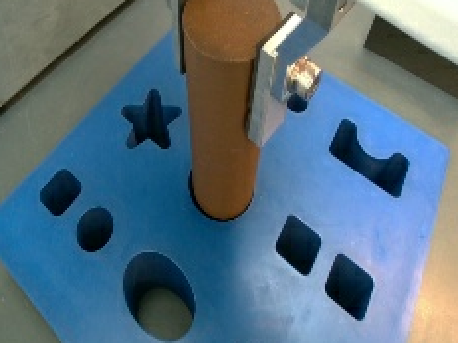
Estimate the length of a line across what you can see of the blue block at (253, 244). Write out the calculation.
True span ≈ 25.2 cm
Opposite edges: (17, 190), (419, 282)
Apparent span = √((419 − 17)² + (282 − 190)²) = 412 px
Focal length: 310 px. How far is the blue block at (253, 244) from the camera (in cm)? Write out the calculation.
Distance from the camera = focal length × true span / apparent span = 310 × 25.2 / 412 = 19.0 cm
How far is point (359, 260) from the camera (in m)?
0.184
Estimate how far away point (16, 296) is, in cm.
22.1
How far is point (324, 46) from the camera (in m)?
0.351
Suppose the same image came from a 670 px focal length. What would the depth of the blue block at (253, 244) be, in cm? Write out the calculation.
Distance from the camera = focal length × true span / apparent span = 670 × 25.2 / 412 = 41.0 cm
